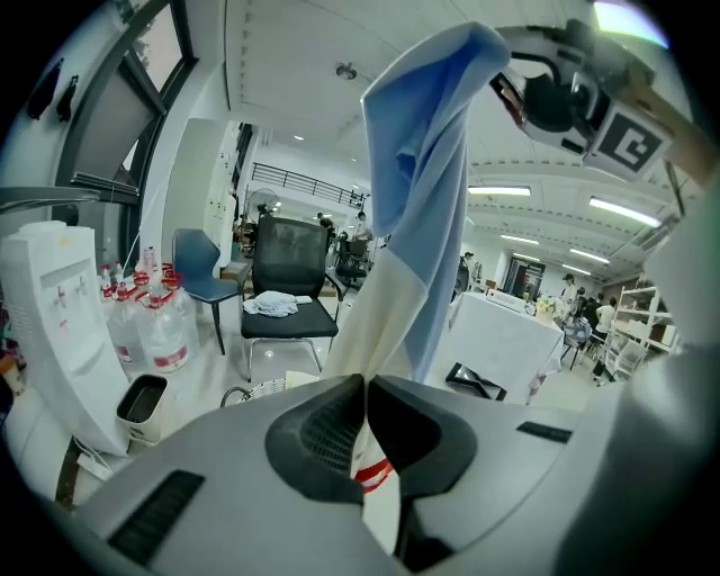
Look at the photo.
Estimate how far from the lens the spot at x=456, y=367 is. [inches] The camera is 48.3 in from the spot at x=456, y=367.
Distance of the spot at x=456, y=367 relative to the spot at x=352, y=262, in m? 2.723 m or so.
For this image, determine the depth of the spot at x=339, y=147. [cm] Close to 266.6 cm.
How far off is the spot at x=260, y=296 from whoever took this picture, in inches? Estimated at 32.8 in.
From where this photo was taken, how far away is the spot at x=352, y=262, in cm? The spot at x=352, y=262 sits about 346.3 cm away.
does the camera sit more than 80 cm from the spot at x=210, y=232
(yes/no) Yes.
